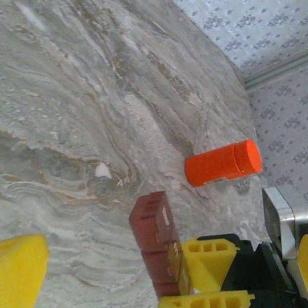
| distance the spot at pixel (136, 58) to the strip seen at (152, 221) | 304 millimeters |
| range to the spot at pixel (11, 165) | 218 millimeters |
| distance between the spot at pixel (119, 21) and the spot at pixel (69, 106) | 189 millimeters |
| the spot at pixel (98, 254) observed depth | 254 millimeters |
